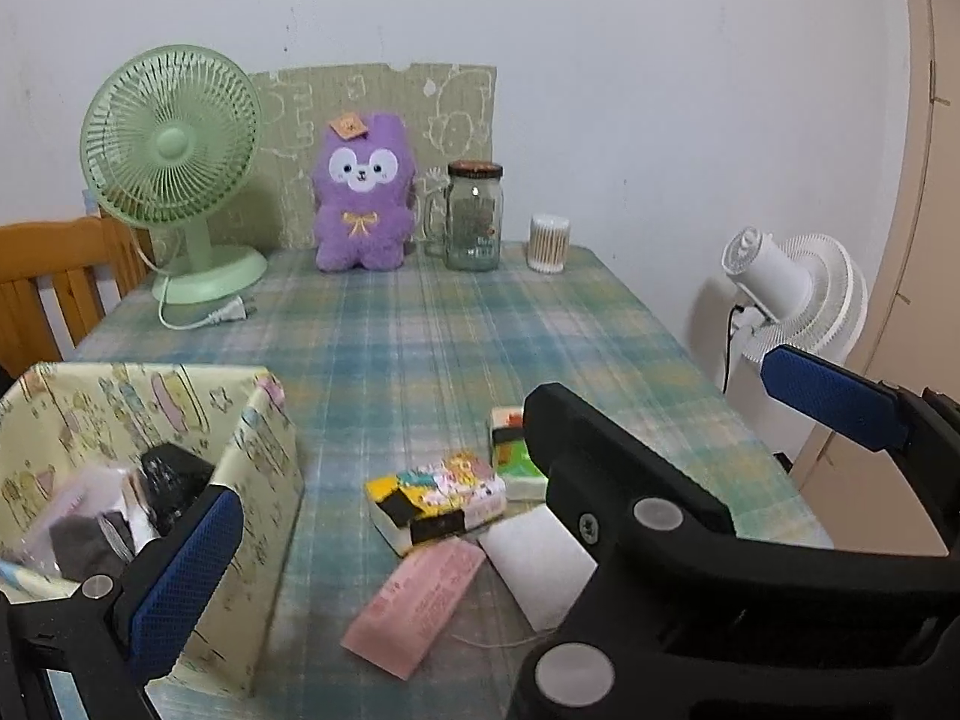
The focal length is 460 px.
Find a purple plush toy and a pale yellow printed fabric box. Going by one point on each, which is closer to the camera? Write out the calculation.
Purple plush toy: pixel (360, 176), depth ≈ 56.1 cm
Pale yellow printed fabric box: pixel (64, 417), depth ≈ 25.6 cm
Compare the depths: 25.6 < 56.1
Closer: pale yellow printed fabric box
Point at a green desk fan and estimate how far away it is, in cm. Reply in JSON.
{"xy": [169, 135], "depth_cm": 38.7}
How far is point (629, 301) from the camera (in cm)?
54.4
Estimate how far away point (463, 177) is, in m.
0.549
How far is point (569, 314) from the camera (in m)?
0.509
